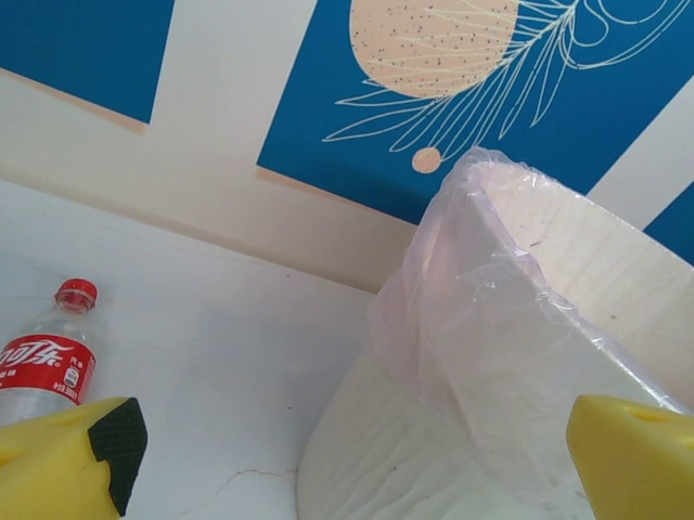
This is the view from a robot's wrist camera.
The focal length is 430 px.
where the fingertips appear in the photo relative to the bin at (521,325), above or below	below
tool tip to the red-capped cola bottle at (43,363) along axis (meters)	0.164
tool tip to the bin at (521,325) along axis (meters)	0.074
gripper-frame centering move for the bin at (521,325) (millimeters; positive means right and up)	68, -26
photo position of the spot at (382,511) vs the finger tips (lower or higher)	lower
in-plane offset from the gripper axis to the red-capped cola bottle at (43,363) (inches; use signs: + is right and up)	-8.5, -4.8
